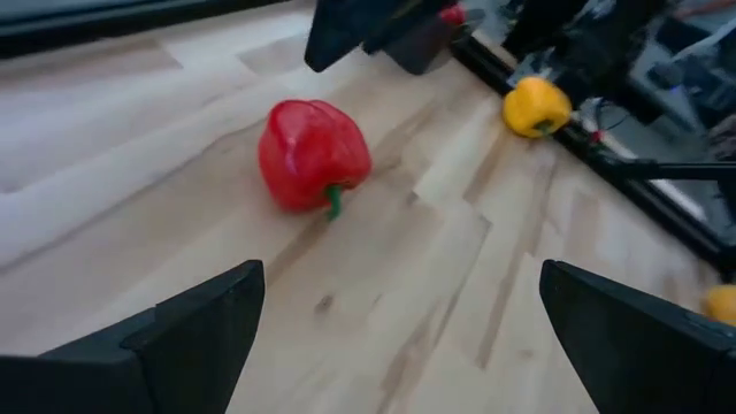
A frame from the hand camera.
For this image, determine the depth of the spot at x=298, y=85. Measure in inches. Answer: Approx. 14.8 in.
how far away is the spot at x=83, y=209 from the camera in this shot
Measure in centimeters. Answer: Approx. 22.3 cm.
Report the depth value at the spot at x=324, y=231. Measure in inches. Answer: Approx. 11.4 in.
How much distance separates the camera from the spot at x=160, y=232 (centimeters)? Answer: Approx. 23.5 cm.
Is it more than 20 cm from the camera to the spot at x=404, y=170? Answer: Yes.
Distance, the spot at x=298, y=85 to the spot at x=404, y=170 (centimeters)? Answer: Approx. 13.8 cm.
